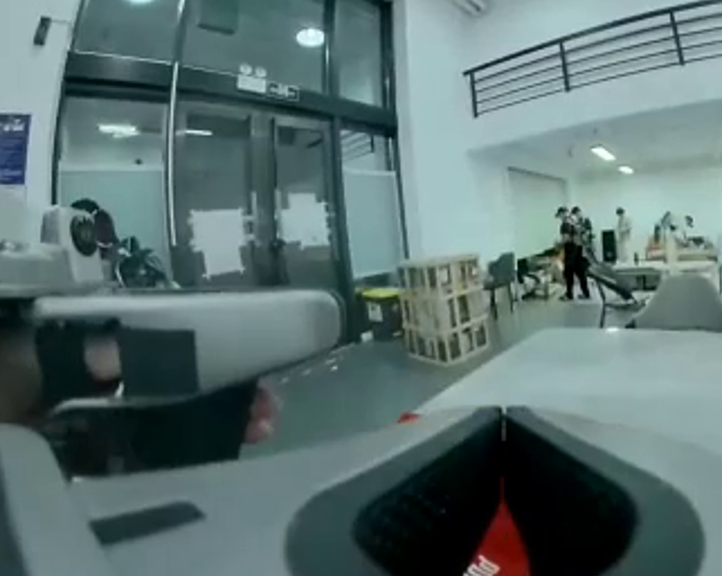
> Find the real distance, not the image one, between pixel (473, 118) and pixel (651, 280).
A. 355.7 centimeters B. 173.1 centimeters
A.
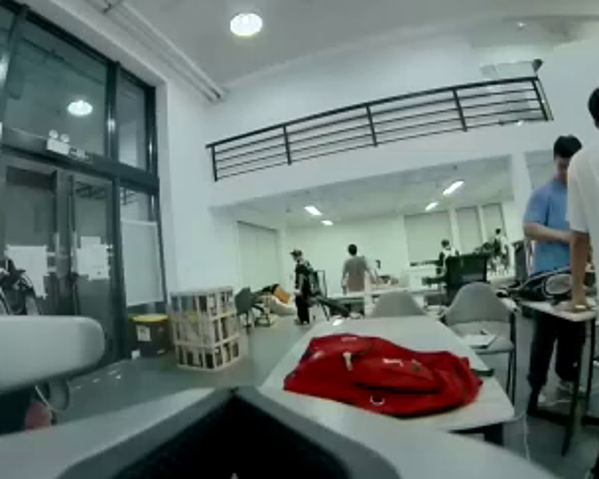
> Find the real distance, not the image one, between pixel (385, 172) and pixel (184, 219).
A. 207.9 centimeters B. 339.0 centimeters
B.
